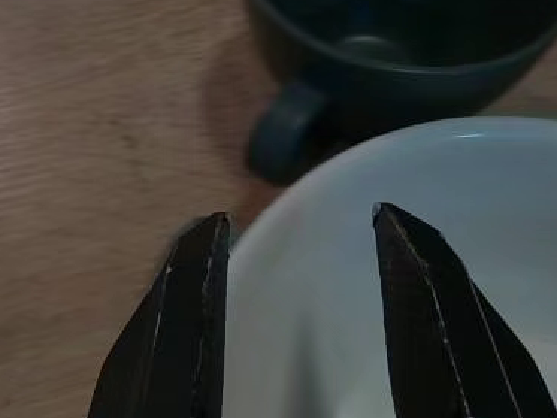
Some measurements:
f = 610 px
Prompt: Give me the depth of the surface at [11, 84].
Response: 0.226 metres

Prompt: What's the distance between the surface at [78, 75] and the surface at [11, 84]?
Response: 0.025 metres

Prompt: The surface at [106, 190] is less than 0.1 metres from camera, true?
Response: no

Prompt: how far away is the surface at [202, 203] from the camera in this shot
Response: 0.206 metres

